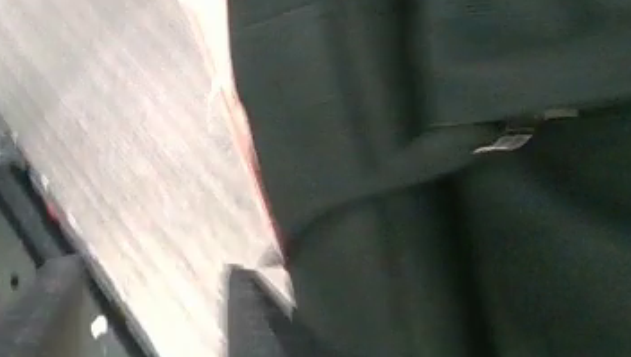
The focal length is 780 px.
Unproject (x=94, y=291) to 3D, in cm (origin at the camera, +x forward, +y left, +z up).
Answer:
(35.2, 10.4, -5.3)

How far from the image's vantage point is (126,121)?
13.95 inches

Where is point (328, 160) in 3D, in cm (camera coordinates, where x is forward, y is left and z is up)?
(17.4, -0.2, 0.4)

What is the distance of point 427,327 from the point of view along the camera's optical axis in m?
0.168

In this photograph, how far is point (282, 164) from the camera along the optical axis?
0.188m

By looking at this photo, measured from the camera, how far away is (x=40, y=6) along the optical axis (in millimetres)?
381

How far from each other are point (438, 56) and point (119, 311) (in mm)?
230

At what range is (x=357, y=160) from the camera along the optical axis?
16.8 cm

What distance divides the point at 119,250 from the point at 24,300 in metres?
0.238

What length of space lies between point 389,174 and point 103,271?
0.224m

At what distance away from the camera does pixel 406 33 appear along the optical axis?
168 mm

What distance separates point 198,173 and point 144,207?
0.031m

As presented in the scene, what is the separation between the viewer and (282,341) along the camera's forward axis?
0.104 meters

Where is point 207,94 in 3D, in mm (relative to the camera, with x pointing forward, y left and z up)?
(340, 48, 37)

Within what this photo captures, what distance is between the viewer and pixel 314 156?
179 millimetres

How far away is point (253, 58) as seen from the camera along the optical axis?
0.619 feet

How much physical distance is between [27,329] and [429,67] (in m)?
0.099
